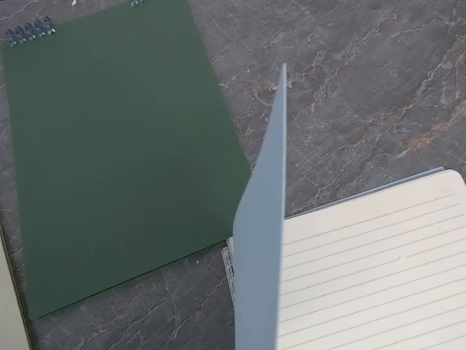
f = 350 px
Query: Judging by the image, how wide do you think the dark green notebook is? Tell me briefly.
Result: Around 7.4 in, I'd say.
